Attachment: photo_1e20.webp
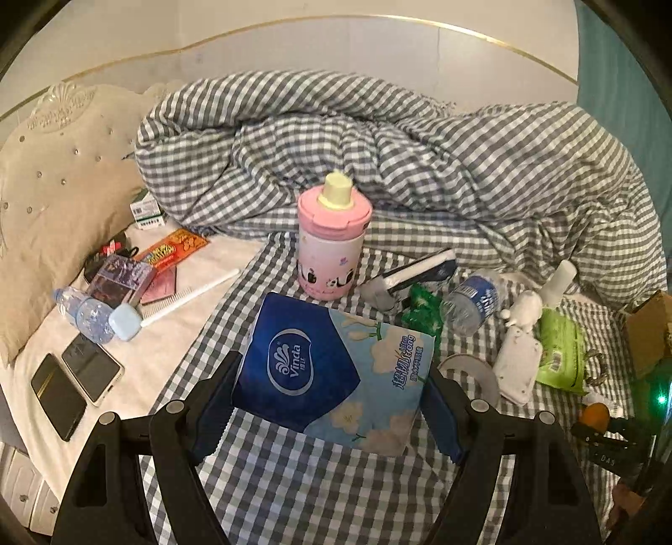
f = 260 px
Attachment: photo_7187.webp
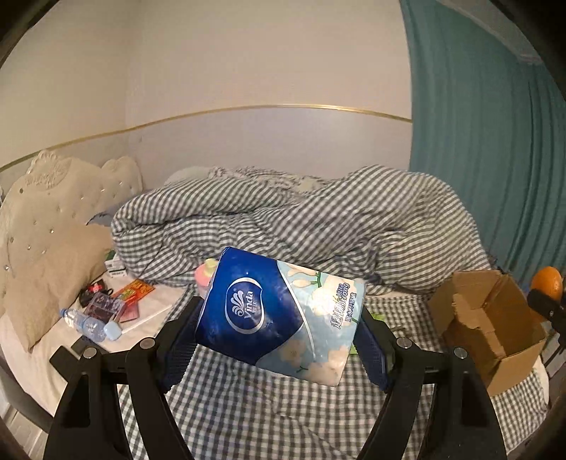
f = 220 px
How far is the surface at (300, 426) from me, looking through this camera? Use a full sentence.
In camera coordinates, the surface at (300, 426) has a depth of 28.0 centimeters.
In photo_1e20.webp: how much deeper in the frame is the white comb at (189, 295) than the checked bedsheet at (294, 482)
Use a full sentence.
Relative to the camera, the white comb at (189, 295) is deeper than the checked bedsheet at (294, 482) by 16.0 centimeters.
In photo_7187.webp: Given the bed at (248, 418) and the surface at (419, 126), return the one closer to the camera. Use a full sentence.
For the bed at (248, 418) versus the surface at (419, 126), closer to the camera is the bed at (248, 418).
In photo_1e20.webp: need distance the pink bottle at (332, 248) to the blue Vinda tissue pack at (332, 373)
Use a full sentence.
Measured point to point, the pink bottle at (332, 248) and the blue Vinda tissue pack at (332, 373) are 20.7 centimeters apart.
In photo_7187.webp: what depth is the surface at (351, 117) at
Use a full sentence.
Seen from the camera, the surface at (351, 117) lies at a depth of 111.3 centimeters.
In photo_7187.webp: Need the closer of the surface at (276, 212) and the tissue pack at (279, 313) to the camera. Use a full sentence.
Of the surface at (276, 212) and the tissue pack at (279, 313), the one in front from the camera's view is the tissue pack at (279, 313).
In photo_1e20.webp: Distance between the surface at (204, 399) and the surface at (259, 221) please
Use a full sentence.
The 3D distance between the surface at (204, 399) and the surface at (259, 221) comes to 36.7 centimeters.
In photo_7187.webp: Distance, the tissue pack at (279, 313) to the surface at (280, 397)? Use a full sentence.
A string stretched from the tissue pack at (279, 313) to the surface at (280, 397) would measure 36.6 centimeters.
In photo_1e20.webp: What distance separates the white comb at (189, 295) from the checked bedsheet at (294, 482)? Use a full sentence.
The checked bedsheet at (294, 482) lies at a distance from the white comb at (189, 295) of about 29.0 centimeters.
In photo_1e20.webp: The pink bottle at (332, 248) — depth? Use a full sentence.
The distance from the camera to the pink bottle at (332, 248) is 28.4 centimeters.
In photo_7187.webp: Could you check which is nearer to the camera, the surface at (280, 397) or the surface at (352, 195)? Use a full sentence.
Between the surface at (280, 397) and the surface at (352, 195), the one closer to the camera is the surface at (280, 397).
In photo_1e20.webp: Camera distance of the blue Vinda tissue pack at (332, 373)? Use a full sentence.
Measured from the camera, the blue Vinda tissue pack at (332, 373) is 9.1 centimeters away.
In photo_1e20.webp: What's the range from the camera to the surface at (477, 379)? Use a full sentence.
The distance between the lens and the surface at (477, 379) is 25.3 centimeters.
